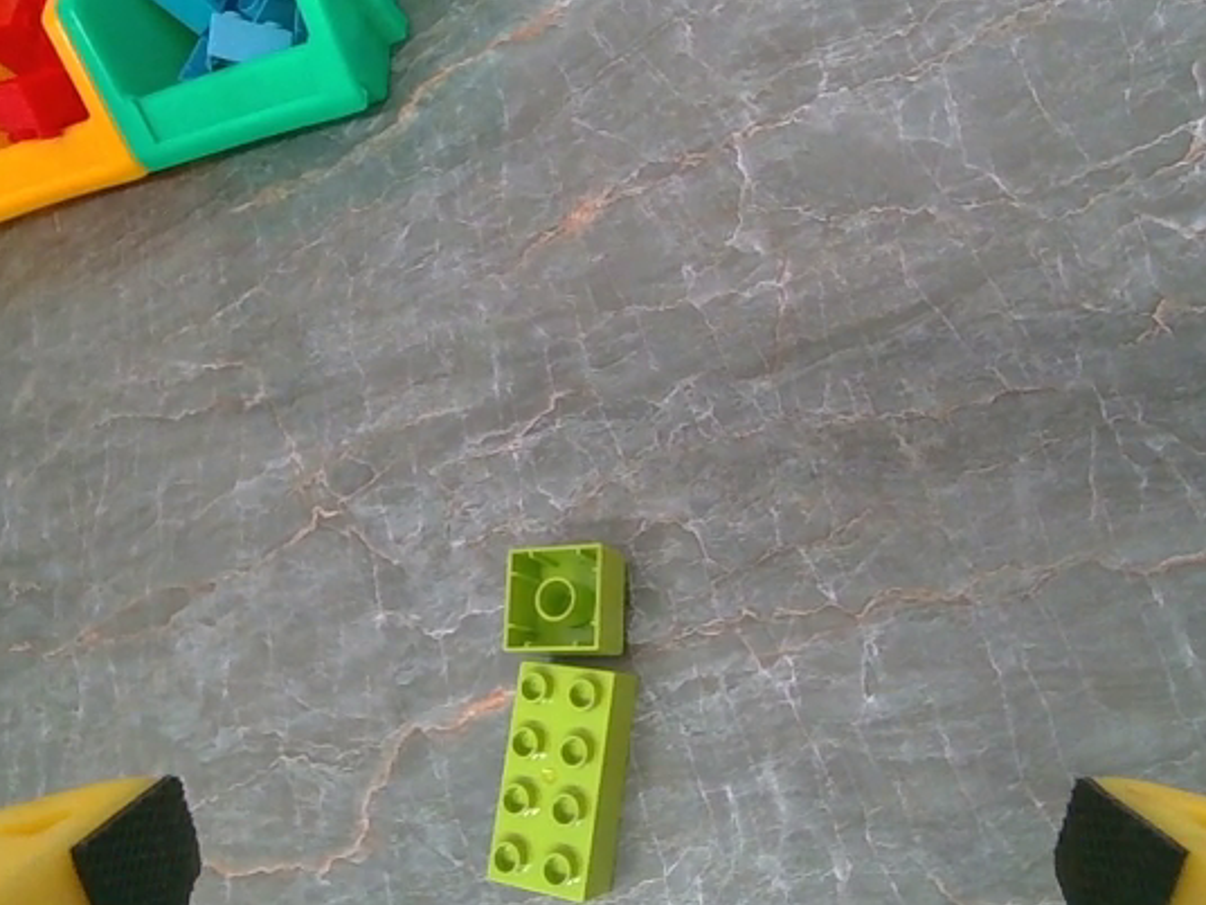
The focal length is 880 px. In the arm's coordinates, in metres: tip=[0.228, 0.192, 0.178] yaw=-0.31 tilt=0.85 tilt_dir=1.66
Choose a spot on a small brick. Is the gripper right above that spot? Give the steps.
Small brick: at (563, 595)
Where the gripper would land: (873, 786)
Error right in the picture ≈ -0.086 m
Error up in the picture ≈ 0.056 m
Picture right, in the arm's axes = (cos(yaw), sin(yaw)) = (cos(-0.31), sin(-0.31)) = (0.952, -0.305)
Picture up, in the arm's axes = (-sin(yaw), cos(yaw)) = (0.305, 0.952)
Move = error right · picture right + error up · picture up = -0.086 · (0.952, -0.305) + 0.056 · (0.305, 0.952) = (-0.065, 0.080) m
New position = tip + move = (0.228, 0.192) + (-0.065, 0.080) = (0.163, 0.272) m
Distance to move = √((-0.065)² + 0.080²) = 0.103 m
Lined up (within 0.02 m)? 0.103 ≥ 0.02, so no
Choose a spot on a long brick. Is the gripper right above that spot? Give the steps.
Long brick: at (559, 777)
Where the gripper would land: (873, 786)
Error right in the picture ≈ -0.085 m
Error up in the picture ≈ 0.002 m
Picture right, in the arm's axes = (cos(yaw), sin(yaw)) = (cos(-0.31), sin(-0.31)) = (0.952, -0.305)
Picture up, in the arm's axes = (-sin(yaw), cos(yaw)) = (0.305, 0.952)
Move = error right · picture right + error up · picture up = -0.085 · (0.952, -0.305) + 0.002 · (0.305, 0.952) = (-0.080, 0.028) m
New position = tip + move = (0.228, 0.192) + (-0.080, 0.028) = (0.148, 0.220) m
Distance to move = √((-0.080)² + 0.028²) = 0.085 m
Lined up (within 0.02 m)? 0.085 ≥ 0.02, so no
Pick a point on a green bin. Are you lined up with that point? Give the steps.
Green bin: at (230, 127)
Where the gripper would land: (873, 786)
Error right in the picture ≈ -0.234 m
Error up in the picture ≈ 0.263 m
Picture right, in the arm's axes = (cos(yaw), sin(yaw)) = (cos(-0.31), sin(-0.31)) = (0.952, -0.305)
Picture up, in the arm's axes = (-sin(yaw), cos(yaw)) = (0.305, 0.952)
Move = error right · picture right + error up · picture up = -0.234 · (0.952, -0.305) + 0.263 · (0.305, 0.952) = (-0.143, 0.322) m
New position = tip + move = (0.228, 0.192) + (-0.143, 0.322) = (0.085, 0.514) m
Distance to move = √((-0.143)² + 0.322²) = 0.352 m
Lined up (within 0.02 m)? 0.352 ≥ 0.02, so no
